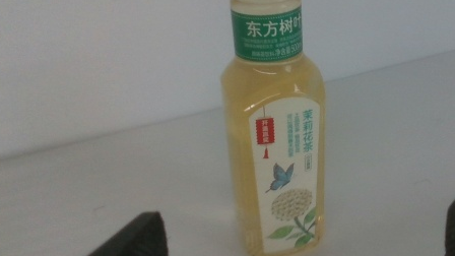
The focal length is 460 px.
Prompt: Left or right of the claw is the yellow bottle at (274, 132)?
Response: That's left.

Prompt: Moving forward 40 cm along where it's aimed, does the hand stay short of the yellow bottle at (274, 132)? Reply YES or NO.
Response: NO.

